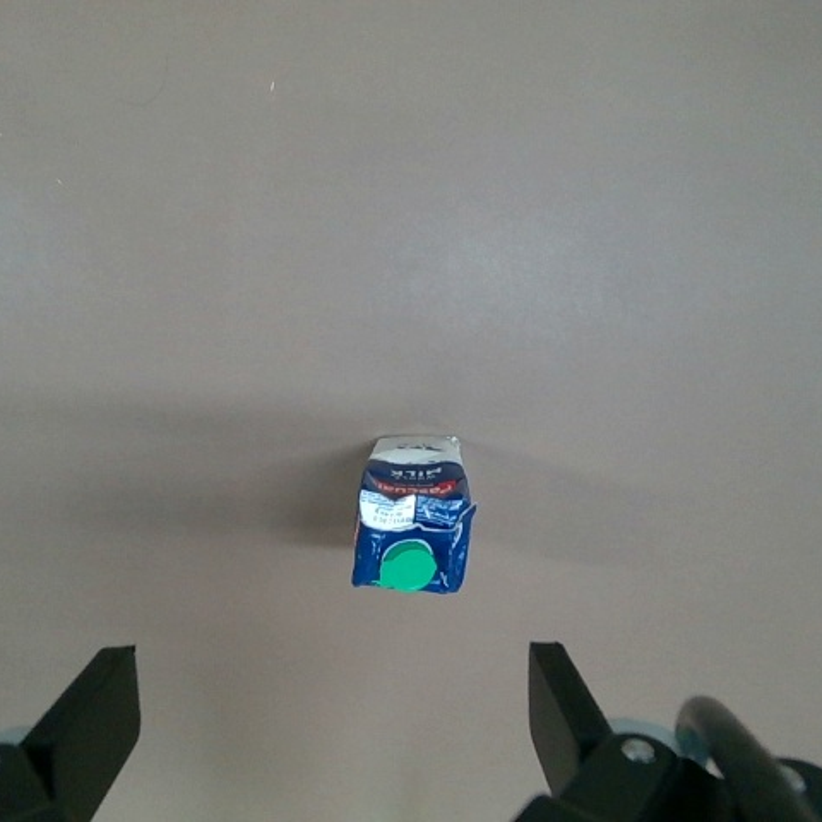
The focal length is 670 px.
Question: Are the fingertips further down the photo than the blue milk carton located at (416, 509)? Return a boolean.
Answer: True

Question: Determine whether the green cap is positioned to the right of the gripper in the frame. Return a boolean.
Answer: True

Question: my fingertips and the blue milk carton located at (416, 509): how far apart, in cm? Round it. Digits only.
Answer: 24

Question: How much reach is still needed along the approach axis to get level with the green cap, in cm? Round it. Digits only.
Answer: 23

